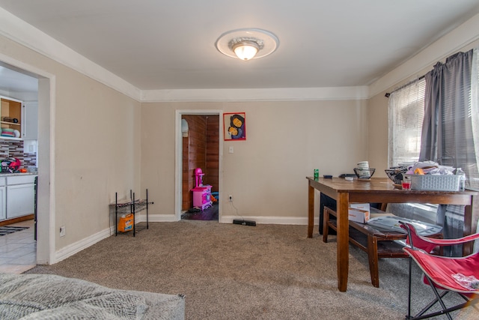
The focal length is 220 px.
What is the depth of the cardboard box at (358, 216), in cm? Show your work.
Edge pixels: (348, 214), (369, 217)
Physical span: about 21.7 cm
Span in pixels = sqrt((369 - 348)^2 + (217 - 214)^2) = 21 px
Depth = focal length * physical span / span in pixels = 220 * 21.7 / 21 = 227.3 cm
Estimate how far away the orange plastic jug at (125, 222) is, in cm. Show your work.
Edge pixels: (125, 214), (125, 232)
Physical span: about 25.6 cm
Span in pixels = 232 - 214 = 18 px
Depth = focal length * physical span / span in pixels = 220 * 25.6 / 18 = 312.9 cm
